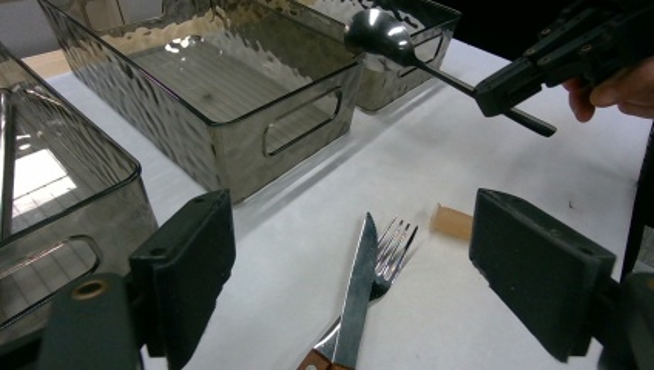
Depth of the spot at 300,80 from the viewer?
About 13.6 in.
Please tell me the depth of the spot at 441,45 as seen from the camera.
About 15.3 in.
I want to know how far the spot at 242,195 is from the camera.
About 9.7 in.
